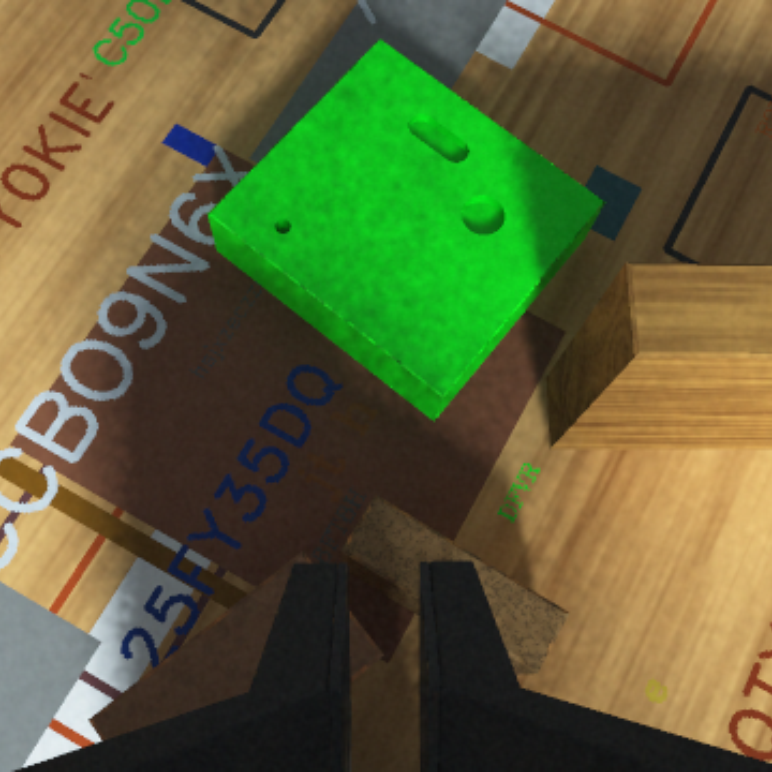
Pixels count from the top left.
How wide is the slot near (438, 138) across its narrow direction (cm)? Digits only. 0.7
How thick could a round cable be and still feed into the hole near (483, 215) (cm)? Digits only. 1.1
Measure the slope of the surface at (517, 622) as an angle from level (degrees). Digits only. 0
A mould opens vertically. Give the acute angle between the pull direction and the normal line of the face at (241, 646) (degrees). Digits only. 0
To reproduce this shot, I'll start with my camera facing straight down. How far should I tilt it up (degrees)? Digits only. 17
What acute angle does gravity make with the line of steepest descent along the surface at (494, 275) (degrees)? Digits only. 90
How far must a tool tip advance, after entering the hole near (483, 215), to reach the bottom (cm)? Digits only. 0.4
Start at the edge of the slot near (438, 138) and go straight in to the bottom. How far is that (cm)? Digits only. 0.3
